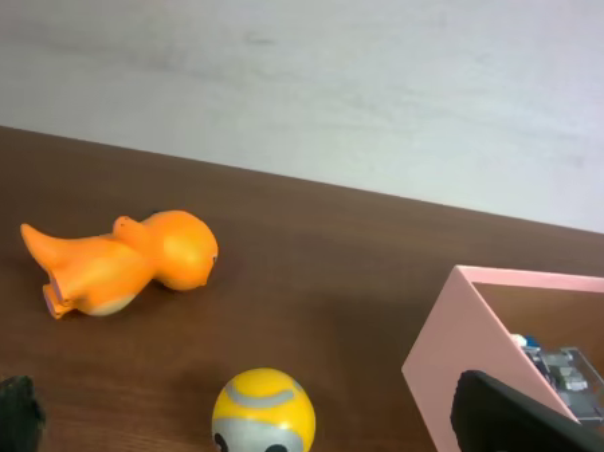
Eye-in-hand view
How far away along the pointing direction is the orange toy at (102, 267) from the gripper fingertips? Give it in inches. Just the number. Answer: 7.7
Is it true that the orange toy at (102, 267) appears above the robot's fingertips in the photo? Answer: Yes
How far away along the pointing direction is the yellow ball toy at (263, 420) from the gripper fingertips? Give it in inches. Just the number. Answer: 3.6
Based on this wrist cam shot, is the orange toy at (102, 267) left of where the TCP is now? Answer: Yes
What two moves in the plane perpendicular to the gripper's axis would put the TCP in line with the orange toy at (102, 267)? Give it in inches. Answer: left: 4.1, down: 3.1
